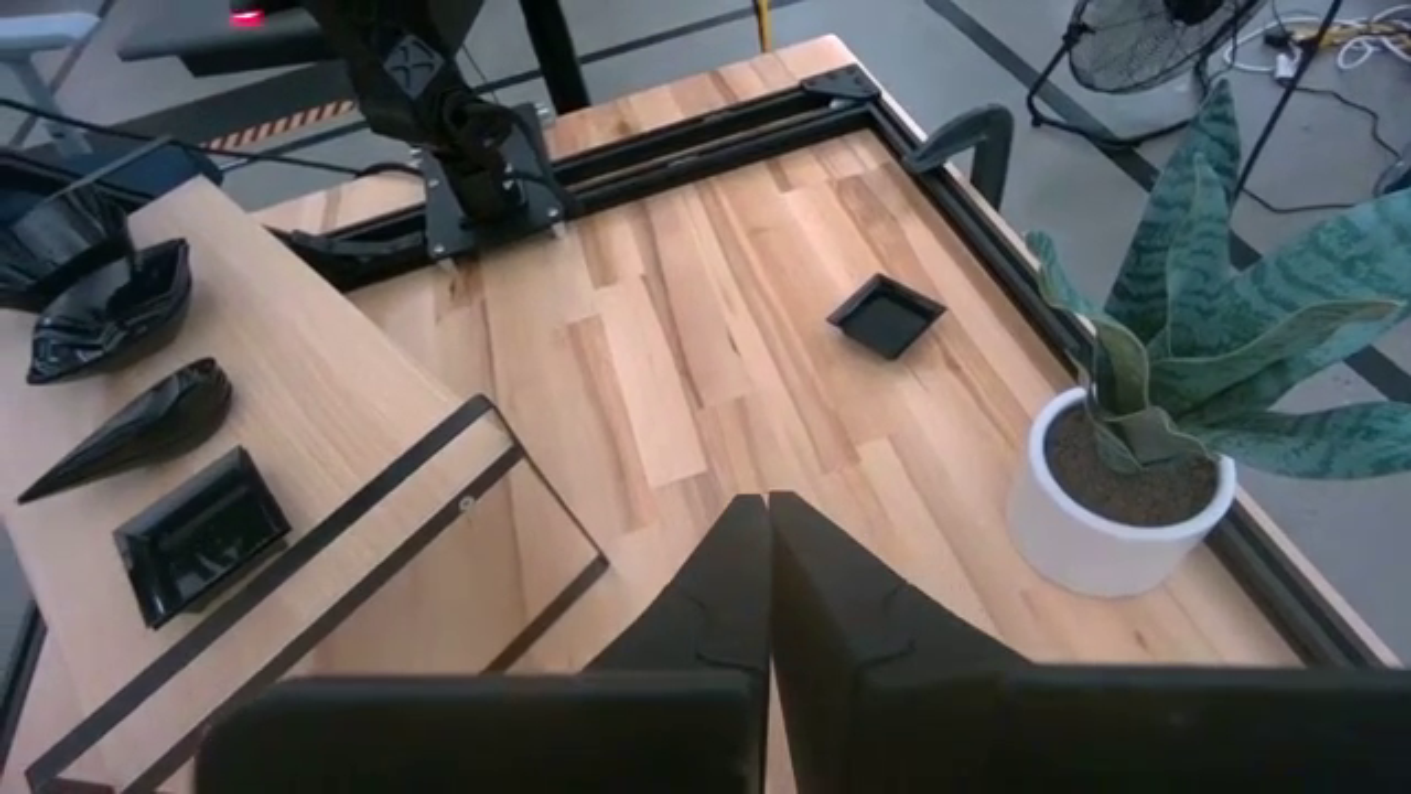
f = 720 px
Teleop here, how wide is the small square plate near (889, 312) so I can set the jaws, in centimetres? I'd say 5.6cm.
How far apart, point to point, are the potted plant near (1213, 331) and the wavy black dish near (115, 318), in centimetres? 55.8cm
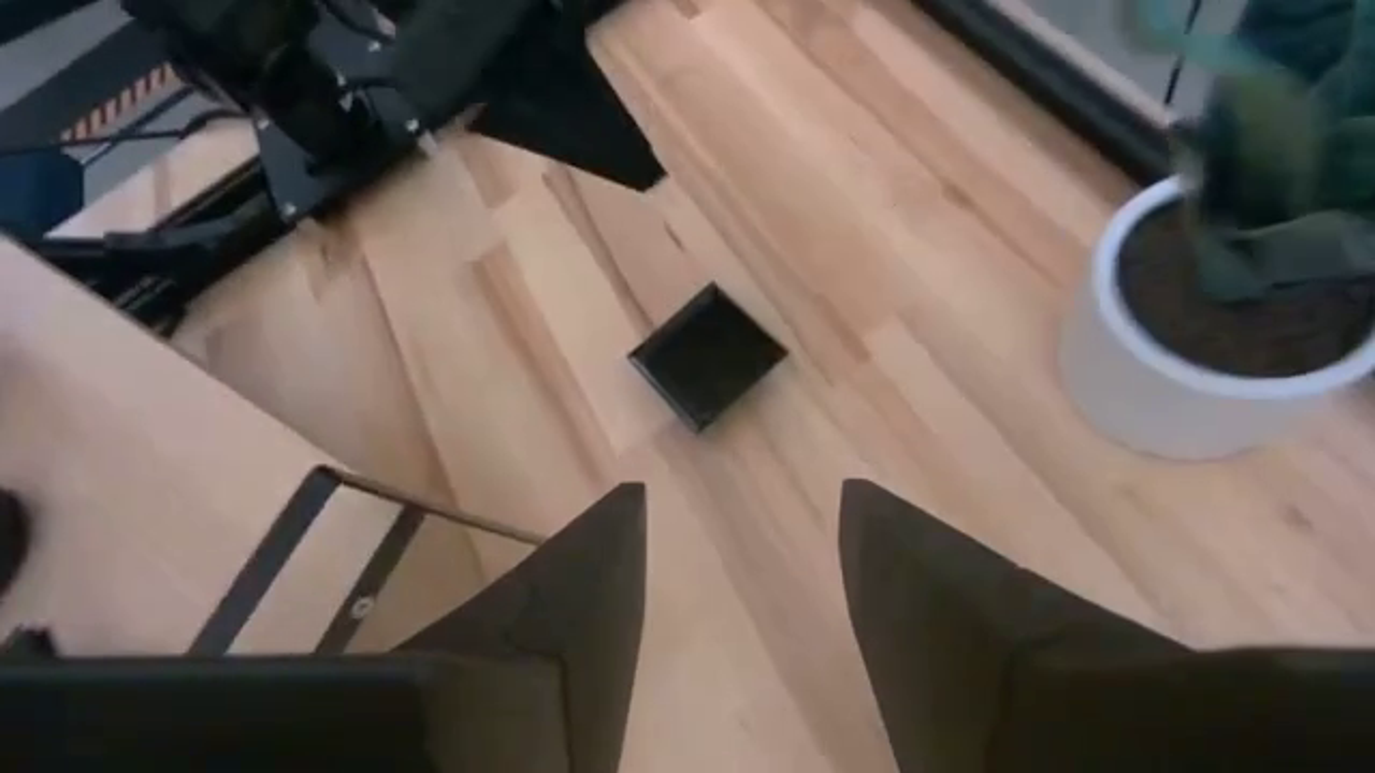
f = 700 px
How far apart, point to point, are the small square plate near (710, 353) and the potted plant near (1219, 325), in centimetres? 21.2cm
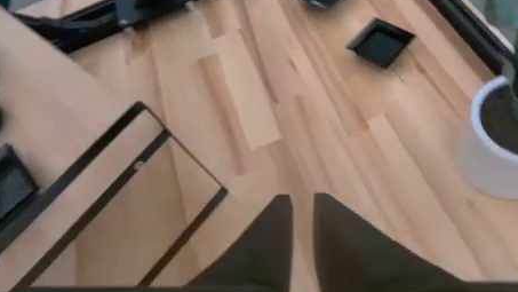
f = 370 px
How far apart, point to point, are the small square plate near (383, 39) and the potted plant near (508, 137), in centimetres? 21.4cm
